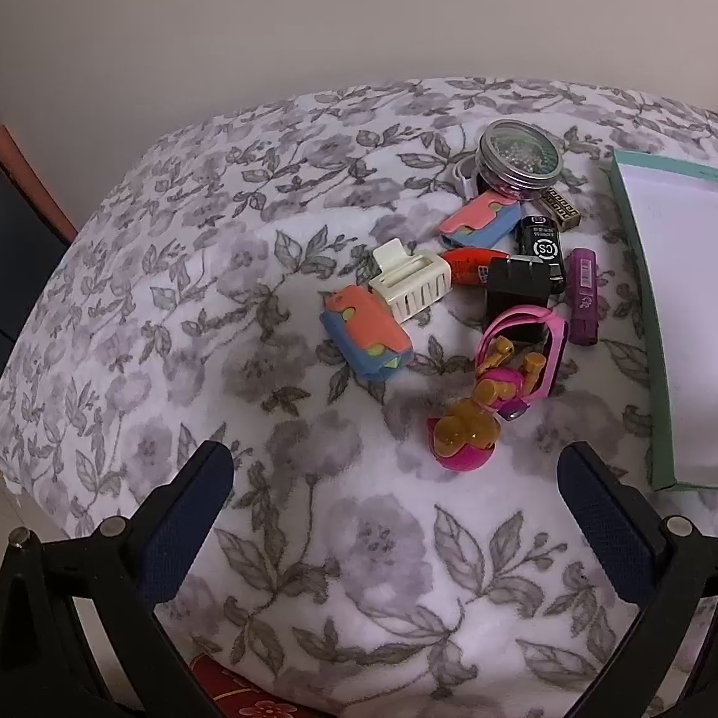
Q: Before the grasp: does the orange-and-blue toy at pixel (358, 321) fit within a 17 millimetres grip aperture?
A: No
